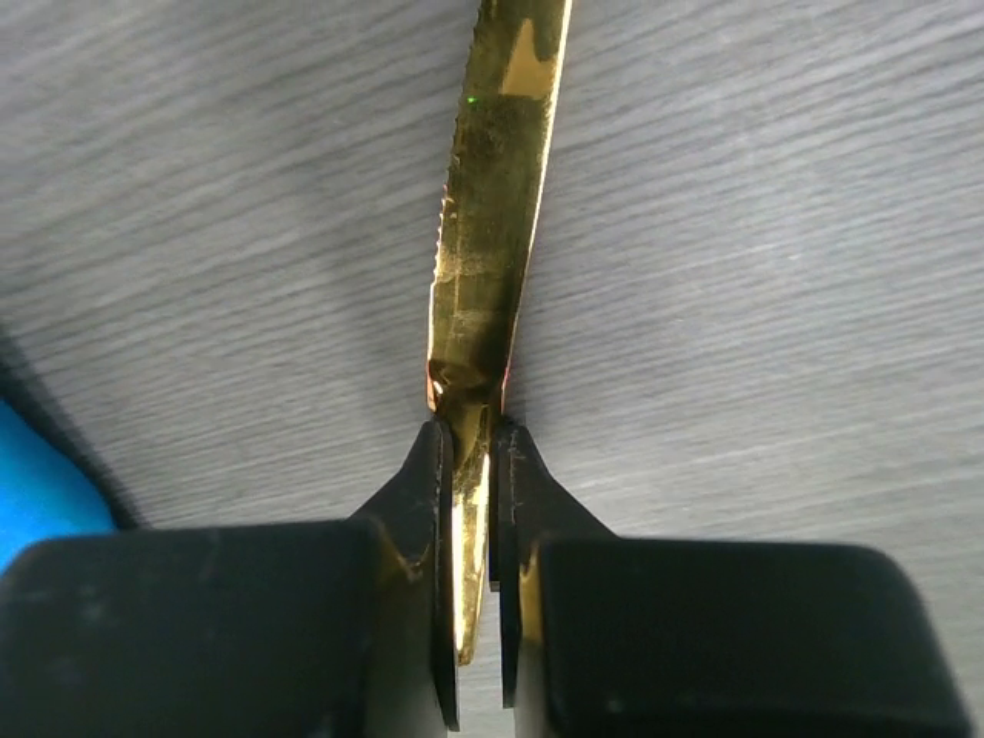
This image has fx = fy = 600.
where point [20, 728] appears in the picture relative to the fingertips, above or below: Below.
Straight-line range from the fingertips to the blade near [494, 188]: 6 centimeters.
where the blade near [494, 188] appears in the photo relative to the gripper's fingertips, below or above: Above.
